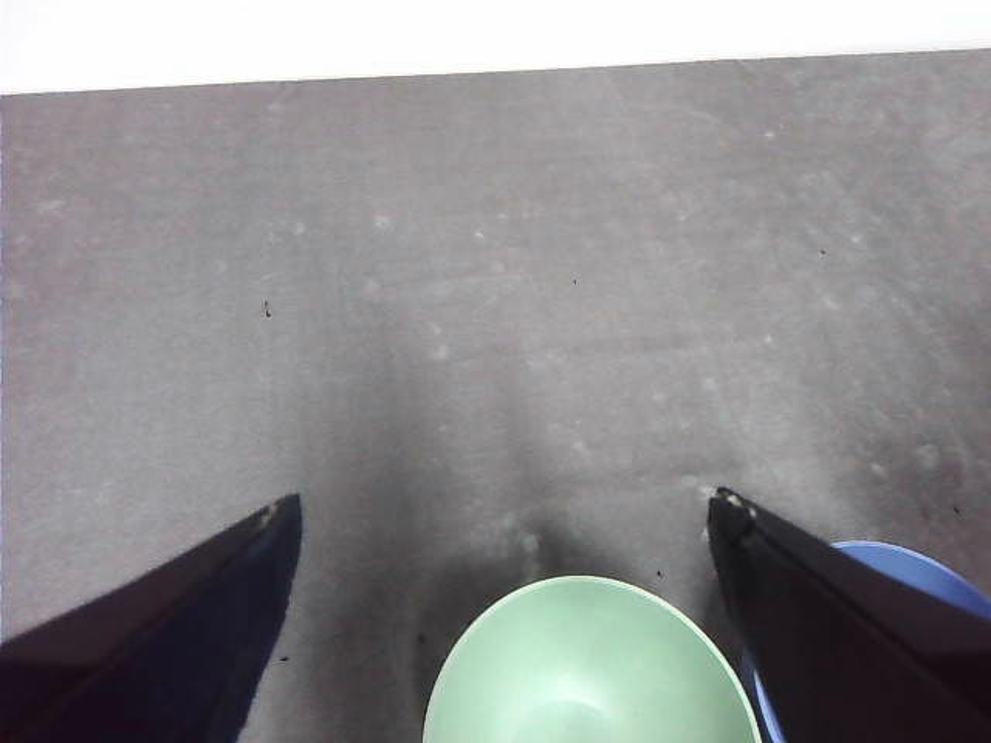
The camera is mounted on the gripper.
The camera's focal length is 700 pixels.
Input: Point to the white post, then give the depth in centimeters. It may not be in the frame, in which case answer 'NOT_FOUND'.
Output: NOT_FOUND
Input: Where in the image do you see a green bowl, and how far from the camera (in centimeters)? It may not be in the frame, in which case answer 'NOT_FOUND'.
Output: 589,667, 37 centimetres
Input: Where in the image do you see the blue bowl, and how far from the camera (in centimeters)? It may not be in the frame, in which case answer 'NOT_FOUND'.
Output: 914,562, 39 centimetres
